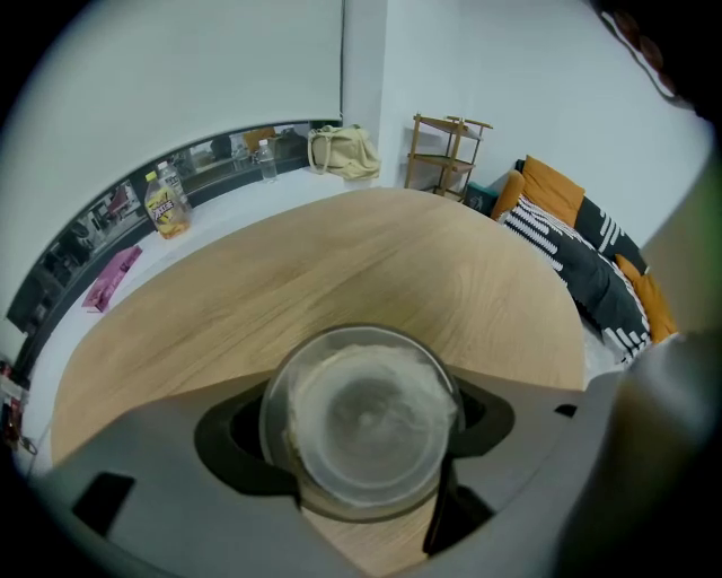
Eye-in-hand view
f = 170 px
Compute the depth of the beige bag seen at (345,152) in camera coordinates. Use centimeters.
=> 60 centimeters
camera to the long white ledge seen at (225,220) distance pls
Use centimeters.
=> 41 centimeters
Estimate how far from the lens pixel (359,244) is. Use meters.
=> 0.22 meters
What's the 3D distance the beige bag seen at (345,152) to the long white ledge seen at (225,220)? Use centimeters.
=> 52 centimeters
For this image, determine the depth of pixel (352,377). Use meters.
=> 0.07 meters
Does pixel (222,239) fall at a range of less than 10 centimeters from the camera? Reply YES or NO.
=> NO
